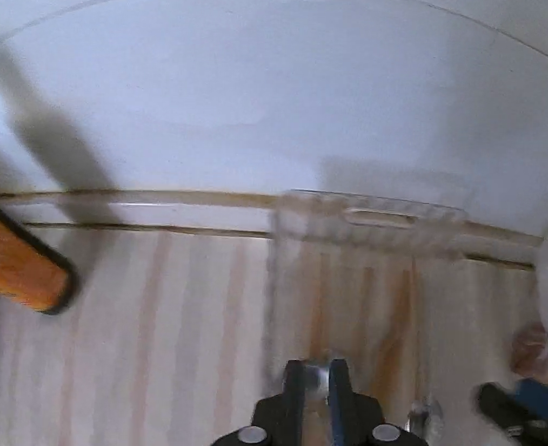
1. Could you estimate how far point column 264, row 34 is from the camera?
Approximately 14.6 cm.
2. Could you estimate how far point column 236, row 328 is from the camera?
Approximately 26.6 cm.
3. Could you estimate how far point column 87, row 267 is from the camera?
Approximately 29.3 cm.
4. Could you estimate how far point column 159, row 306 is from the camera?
Approximately 27.6 cm.
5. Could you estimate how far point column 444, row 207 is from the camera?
Approximately 25.3 cm.
